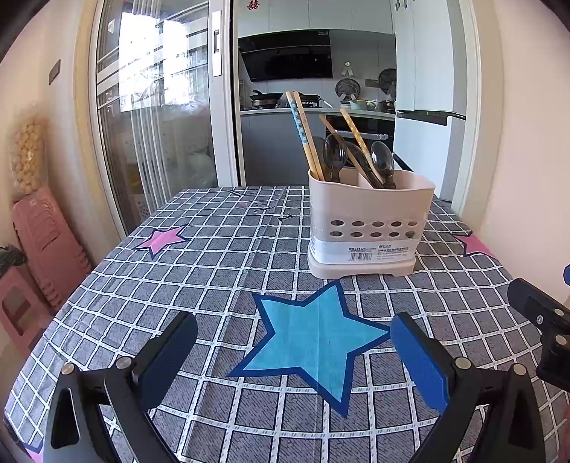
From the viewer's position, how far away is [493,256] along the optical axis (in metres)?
0.302

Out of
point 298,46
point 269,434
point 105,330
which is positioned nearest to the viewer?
point 269,434

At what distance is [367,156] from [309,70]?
2.261 metres

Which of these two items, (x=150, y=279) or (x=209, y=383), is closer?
(x=209, y=383)

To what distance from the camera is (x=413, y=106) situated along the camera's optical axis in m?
0.850

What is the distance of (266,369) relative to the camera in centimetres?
18.9

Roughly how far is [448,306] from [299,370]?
7.91 inches

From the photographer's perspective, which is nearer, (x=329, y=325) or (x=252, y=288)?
(x=329, y=325)

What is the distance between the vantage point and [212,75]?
0.514 meters

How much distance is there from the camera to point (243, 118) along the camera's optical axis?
1916mm

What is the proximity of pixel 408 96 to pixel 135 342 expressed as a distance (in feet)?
4.384

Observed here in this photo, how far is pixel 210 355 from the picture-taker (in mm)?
201

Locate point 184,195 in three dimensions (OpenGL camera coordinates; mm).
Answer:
(-292, 109, -629)

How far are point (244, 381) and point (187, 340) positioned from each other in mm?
128

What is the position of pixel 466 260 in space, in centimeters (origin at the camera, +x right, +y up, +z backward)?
(31.1, -4.4, -30.7)

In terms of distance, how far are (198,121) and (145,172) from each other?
0.303 metres

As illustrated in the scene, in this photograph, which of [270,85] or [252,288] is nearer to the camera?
[252,288]

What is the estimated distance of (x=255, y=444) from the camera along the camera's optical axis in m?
0.123

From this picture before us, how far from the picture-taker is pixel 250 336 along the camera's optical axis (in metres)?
0.224

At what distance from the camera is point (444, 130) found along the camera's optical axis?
0.541m

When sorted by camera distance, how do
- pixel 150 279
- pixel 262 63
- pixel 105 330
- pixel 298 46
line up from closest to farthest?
pixel 105 330, pixel 150 279, pixel 298 46, pixel 262 63

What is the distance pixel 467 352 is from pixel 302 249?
275 mm

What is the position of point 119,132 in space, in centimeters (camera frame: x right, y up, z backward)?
(-66.0, 40.5, -69.2)
